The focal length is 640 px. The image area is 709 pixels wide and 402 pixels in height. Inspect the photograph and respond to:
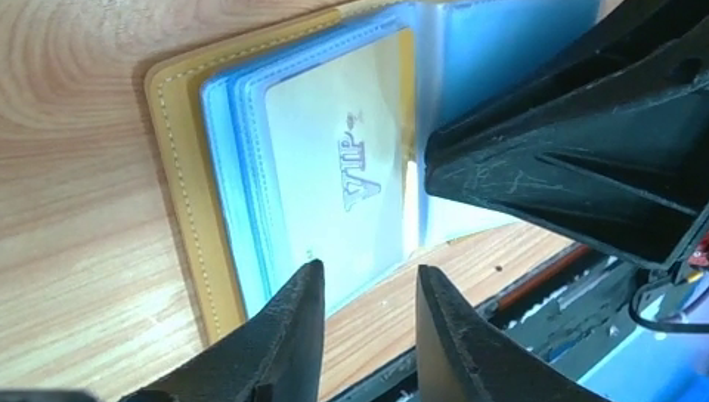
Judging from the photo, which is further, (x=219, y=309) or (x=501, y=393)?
(x=219, y=309)

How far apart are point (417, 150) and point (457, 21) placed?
4.4cm

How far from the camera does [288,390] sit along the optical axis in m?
0.084

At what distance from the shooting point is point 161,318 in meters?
0.189

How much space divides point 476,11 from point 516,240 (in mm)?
142

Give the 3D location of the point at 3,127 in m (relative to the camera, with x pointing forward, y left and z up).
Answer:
(0.137, 0.074, 0.016)

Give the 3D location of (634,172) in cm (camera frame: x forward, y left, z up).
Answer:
(18.8, -8.4, 0.9)

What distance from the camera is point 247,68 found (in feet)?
0.535

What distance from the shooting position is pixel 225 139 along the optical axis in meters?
0.168

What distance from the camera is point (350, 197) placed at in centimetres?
20.6

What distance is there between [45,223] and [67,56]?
41 millimetres

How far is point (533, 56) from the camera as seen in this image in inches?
8.72

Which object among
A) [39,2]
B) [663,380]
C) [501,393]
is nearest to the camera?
[501,393]

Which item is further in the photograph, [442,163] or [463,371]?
[442,163]

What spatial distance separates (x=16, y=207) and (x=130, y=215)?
2.7cm

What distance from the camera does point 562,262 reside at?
1.213 ft

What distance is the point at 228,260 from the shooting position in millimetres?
195

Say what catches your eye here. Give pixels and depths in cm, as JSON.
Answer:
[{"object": "open card holder", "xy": [182, 167], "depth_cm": 16.9}]
